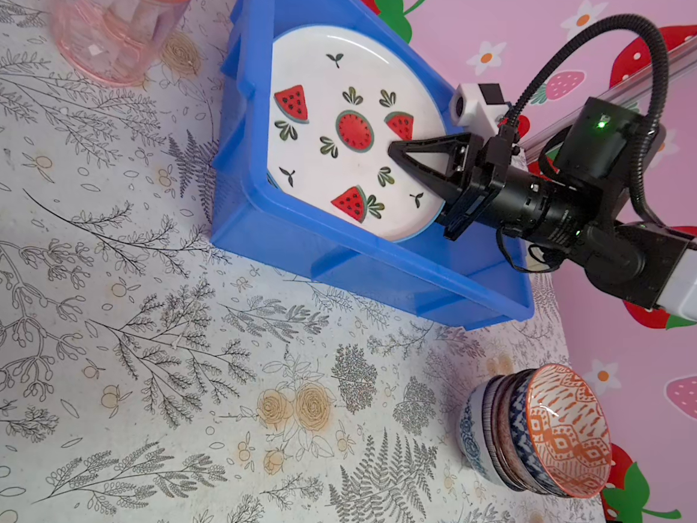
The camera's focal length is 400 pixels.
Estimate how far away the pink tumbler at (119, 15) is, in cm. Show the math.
Real size ≈ 8.6 cm
Edges: (51, 15), (182, 15)
Size in the image = 182 - 51 = 131 px
Depth = focal length * real size / size in the image = 400 * 8.6 / 131 = 26.3 cm
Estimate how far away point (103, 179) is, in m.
0.287
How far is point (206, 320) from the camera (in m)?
0.310
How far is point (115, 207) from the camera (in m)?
0.288
